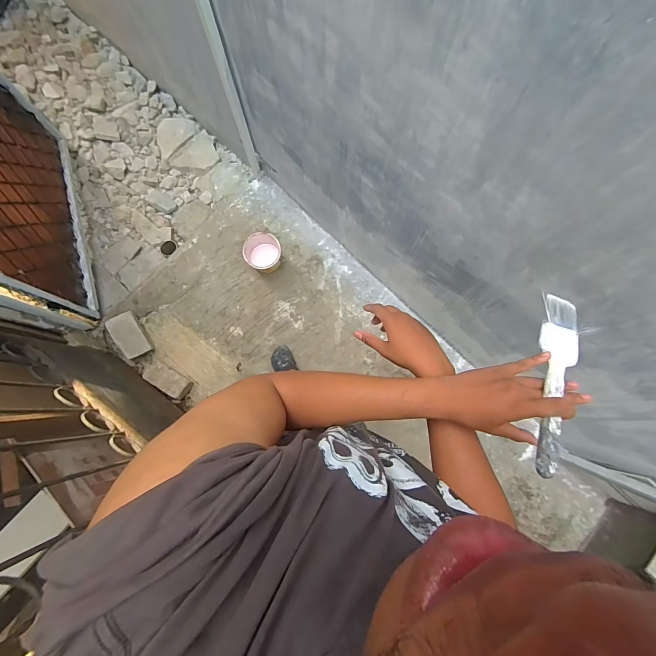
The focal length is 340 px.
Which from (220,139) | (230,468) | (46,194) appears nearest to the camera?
(230,468)

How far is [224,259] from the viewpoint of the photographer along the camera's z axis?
5.235 ft

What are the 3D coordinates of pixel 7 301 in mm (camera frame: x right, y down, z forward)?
(-1034, -86, 1090)

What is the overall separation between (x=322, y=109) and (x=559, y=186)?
679mm

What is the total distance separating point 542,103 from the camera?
0.549 metres

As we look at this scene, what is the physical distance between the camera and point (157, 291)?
153.5cm

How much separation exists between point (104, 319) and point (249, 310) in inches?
25.52

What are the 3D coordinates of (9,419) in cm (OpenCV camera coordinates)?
(-72.3, 20.7, 76.6)

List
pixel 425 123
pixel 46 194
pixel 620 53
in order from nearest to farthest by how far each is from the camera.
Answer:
pixel 620 53, pixel 425 123, pixel 46 194

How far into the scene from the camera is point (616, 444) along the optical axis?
1152 millimetres

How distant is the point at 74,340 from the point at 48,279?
255 millimetres

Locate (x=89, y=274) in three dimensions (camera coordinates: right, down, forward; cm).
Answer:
(-109.4, -24.6, 154.6)

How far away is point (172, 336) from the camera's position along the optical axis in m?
1.536

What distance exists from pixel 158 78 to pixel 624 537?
2.966 meters

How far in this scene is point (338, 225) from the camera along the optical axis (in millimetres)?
1485

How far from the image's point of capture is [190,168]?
5.683ft

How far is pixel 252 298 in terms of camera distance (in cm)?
158.7

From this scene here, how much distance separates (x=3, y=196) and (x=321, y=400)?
151.4 cm

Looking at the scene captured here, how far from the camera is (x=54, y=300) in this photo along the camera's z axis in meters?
1.254

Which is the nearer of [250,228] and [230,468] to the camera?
[230,468]

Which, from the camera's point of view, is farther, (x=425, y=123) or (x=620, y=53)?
(x=425, y=123)

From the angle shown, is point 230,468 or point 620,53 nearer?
point 230,468

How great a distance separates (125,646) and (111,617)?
0.047 feet
